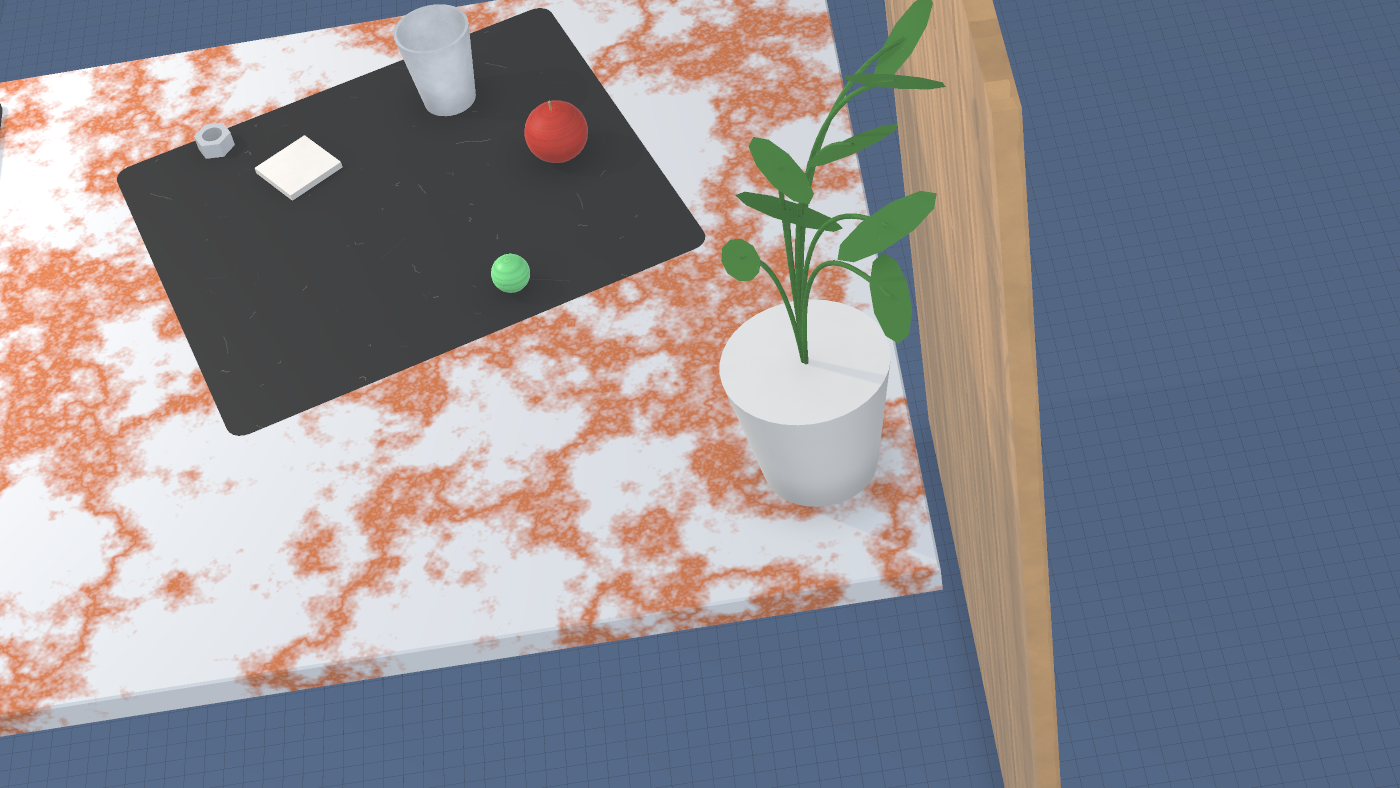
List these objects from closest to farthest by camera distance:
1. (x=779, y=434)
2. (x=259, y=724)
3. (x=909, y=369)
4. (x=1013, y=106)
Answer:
(x=1013, y=106) → (x=779, y=434) → (x=259, y=724) → (x=909, y=369)

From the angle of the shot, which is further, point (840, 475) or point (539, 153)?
point (539, 153)

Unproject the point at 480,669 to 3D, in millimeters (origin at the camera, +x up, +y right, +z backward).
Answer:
(-326, -260, -2986)

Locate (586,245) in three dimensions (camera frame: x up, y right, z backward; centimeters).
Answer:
(13.8, -10.5, -234.0)

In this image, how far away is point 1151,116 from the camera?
3.478 m

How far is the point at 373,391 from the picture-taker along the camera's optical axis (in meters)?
2.250

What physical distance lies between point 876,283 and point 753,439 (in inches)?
10.64

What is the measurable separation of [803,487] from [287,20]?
2071 millimetres

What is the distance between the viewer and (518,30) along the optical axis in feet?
8.436

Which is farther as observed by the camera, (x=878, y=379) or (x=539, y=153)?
(x=539, y=153)

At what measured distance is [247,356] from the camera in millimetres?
2302

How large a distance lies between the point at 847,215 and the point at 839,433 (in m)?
0.225

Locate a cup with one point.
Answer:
(438,57)

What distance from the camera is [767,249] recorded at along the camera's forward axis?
7.560 ft

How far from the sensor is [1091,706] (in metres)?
2.832

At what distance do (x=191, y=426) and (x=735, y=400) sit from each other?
0.539m

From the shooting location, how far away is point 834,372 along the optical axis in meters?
2.017

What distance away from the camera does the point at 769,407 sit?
200.1 centimetres

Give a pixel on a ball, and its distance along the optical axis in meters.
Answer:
[510,273], 2.285 meters
